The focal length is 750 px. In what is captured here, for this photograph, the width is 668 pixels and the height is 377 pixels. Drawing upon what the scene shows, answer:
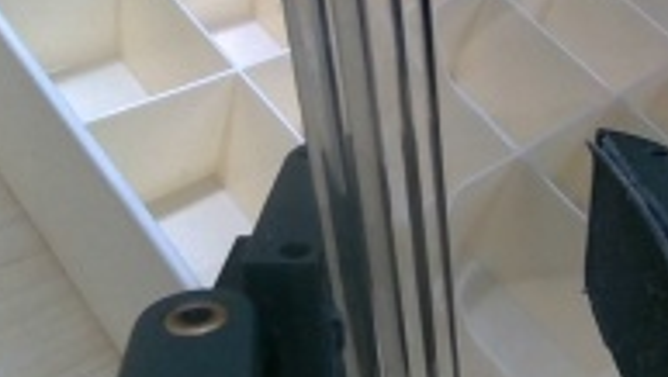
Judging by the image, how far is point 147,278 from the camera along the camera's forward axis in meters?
0.157

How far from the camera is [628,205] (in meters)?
0.087

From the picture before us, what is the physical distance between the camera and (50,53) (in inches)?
9.46

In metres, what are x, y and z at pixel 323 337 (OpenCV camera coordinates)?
(-0.001, 0.015, 0.077)

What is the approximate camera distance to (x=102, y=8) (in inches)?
9.54

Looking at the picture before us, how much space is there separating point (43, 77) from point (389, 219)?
0.370 ft

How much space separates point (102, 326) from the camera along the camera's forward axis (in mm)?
205

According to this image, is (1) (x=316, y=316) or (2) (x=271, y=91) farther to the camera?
(2) (x=271, y=91)

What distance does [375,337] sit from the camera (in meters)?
0.077

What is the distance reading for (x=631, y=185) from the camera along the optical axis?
0.292ft

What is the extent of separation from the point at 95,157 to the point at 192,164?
0.251ft

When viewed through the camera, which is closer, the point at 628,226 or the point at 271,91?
the point at 628,226

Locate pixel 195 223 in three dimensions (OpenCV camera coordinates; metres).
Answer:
(-0.041, 0.010, 0.231)

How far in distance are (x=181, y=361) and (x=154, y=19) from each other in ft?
0.604

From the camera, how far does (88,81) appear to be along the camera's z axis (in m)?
0.252

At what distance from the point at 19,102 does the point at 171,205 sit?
0.209ft

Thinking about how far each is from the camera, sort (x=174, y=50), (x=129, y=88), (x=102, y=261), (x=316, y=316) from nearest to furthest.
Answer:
(x=316, y=316), (x=102, y=261), (x=174, y=50), (x=129, y=88)

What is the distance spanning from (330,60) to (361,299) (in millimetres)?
24

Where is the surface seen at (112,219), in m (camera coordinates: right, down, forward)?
(-0.045, 0.006, 0.158)

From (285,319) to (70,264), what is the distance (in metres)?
0.141

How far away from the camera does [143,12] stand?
0.773ft

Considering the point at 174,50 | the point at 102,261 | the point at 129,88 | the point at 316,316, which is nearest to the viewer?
the point at 316,316

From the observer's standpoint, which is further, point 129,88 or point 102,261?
point 129,88
